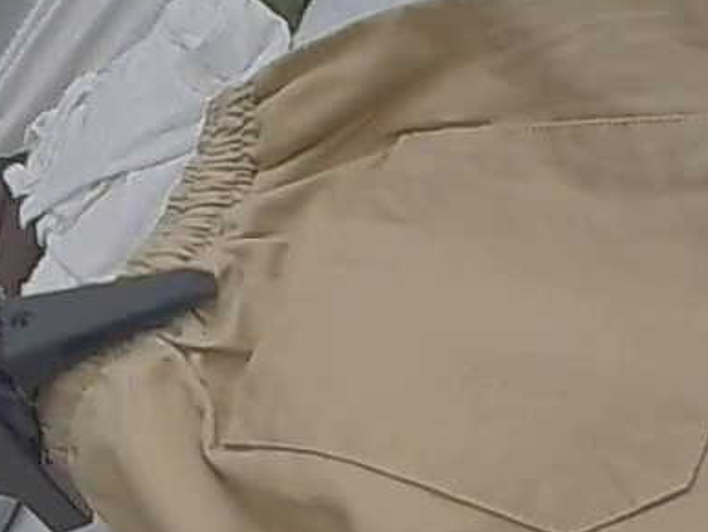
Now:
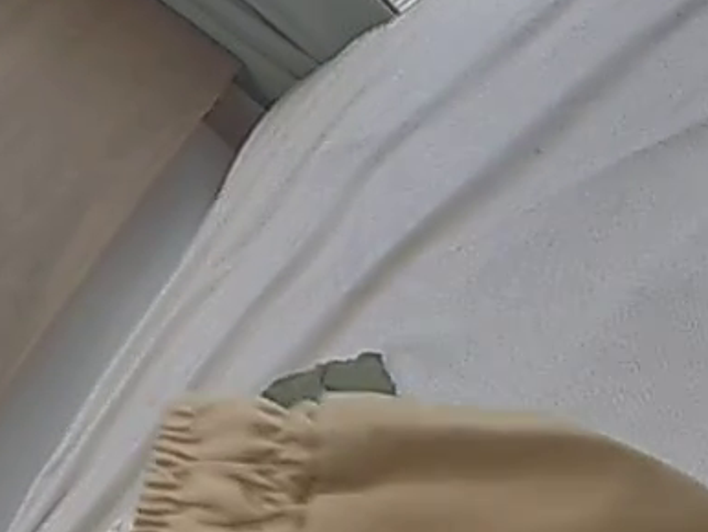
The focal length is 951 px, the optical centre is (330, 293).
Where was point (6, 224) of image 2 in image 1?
out of view
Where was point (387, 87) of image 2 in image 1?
out of view
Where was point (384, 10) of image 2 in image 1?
out of view
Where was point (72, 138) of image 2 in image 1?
out of view
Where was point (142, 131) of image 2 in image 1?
out of view
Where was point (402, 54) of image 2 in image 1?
out of view
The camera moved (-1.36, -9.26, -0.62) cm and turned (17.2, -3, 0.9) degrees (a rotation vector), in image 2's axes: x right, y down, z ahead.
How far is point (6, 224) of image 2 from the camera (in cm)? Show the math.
In image 1: out of view, so can't triangulate
Depth by eye ≈ 119.6 cm
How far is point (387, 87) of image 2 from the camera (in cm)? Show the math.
In image 1: out of view, so can't triangulate
Depth by eye ≈ 109.2 cm
